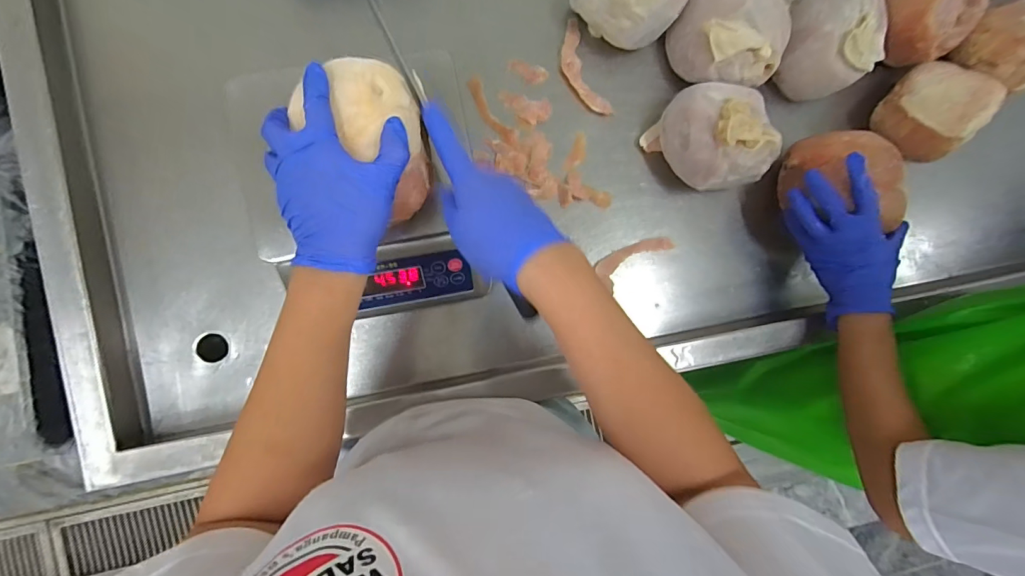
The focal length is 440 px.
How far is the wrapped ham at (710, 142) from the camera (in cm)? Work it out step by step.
Endpoints: (638, 142), (782, 142)
Real span ≈ 17.8 cm
Span in pixels = 782 - 638 = 144 px
Depth = focal length * real span / span in pixels = 440 * 17.8 / 144 = 54.4 cm
